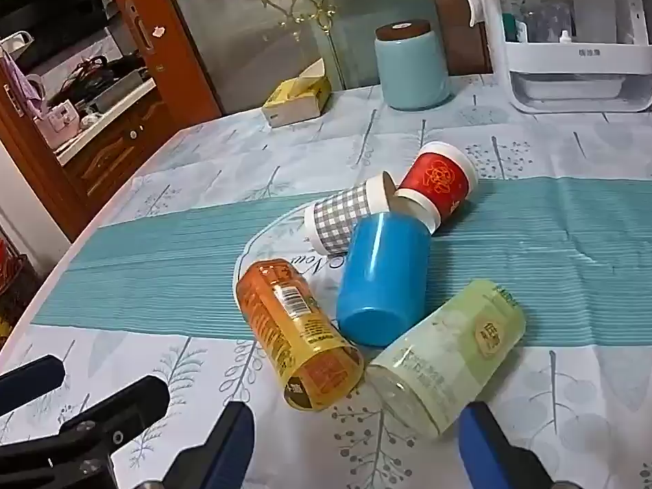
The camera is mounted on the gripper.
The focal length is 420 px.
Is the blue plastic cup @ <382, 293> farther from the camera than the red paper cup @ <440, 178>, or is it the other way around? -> red paper cup
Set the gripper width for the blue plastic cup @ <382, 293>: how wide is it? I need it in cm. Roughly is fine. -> 6
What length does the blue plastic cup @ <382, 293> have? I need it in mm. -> 111
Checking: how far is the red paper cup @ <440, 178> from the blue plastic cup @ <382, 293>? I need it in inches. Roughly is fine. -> 6
